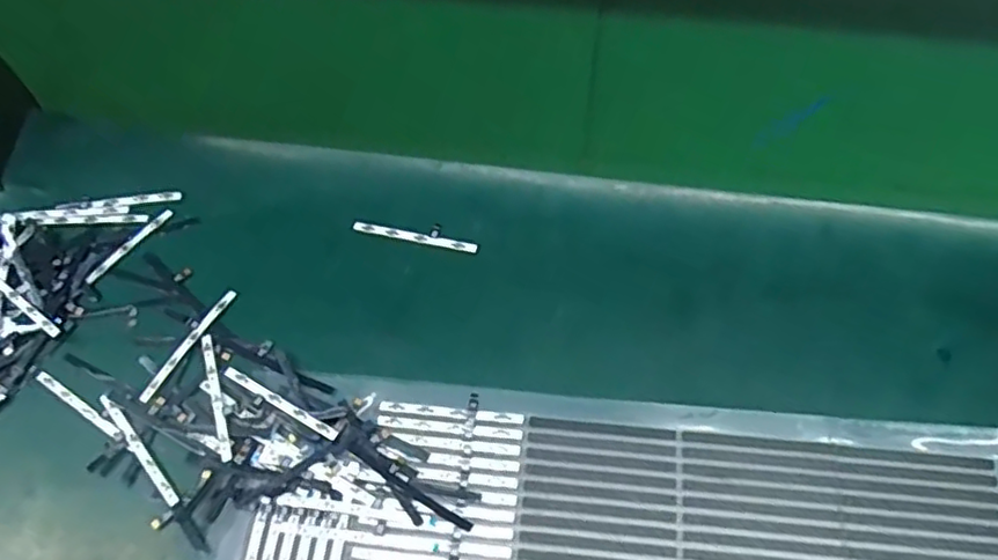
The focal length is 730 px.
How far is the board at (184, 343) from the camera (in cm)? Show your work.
Endpoints: (233, 290), (139, 401)
Actual size ≈ 6.4 cm
Size in the image = √((233 - 139)² + (401 - 290)²) = 145 px
Depth = focal length × actual size / size in the image = 730 × 6.4 / 145 = 32.2 cm
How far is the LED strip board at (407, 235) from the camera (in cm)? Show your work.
Endpoints: (353, 222), (478, 246)
Actual size ≈ 6.0 cm
Size in the image = √((478 - 353)² + (246 - 222)²) = 127 px
Depth = focal length × actual size / size in the image = 730 × 6.0 / 127 = 34.5 cm
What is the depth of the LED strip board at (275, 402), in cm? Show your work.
Endpoints: (225, 370), (336, 437)
Actual size ≈ 5.4 cm
Size in the image = √((336 - 225)² + (437 - 370)²) = 130 px
Depth = focal length × actual size / size in the image = 730 × 5.4 / 130 = 30.3 cm
